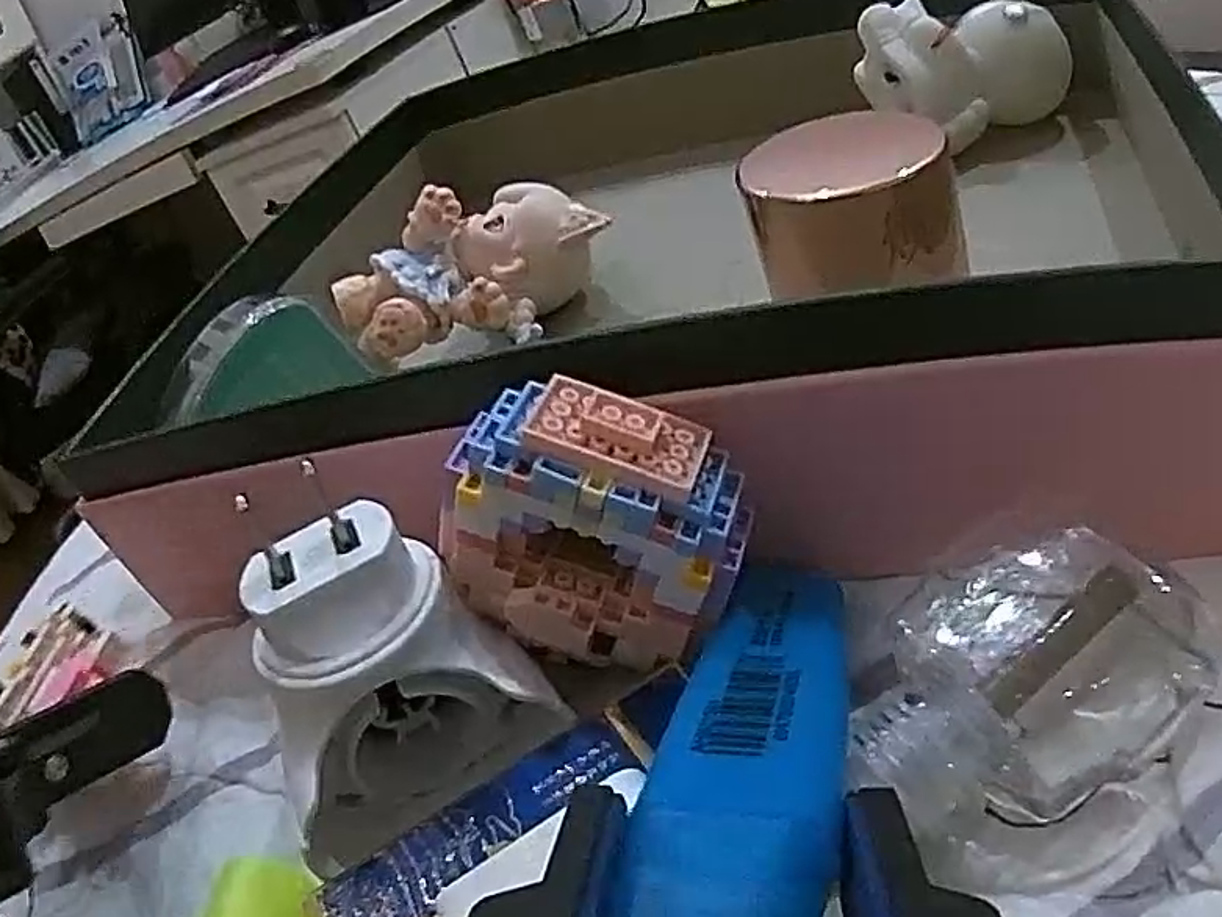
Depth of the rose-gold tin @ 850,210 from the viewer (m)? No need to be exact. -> It's about 0.18 m away.
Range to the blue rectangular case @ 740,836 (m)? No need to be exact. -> Looks like 0.11 m.
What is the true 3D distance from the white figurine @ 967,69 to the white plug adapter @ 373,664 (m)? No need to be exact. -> Roughly 0.25 m.
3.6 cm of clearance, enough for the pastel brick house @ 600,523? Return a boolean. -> False
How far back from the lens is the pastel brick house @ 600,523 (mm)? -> The depth is 147 mm.
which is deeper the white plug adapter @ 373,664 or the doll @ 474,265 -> It's the doll.
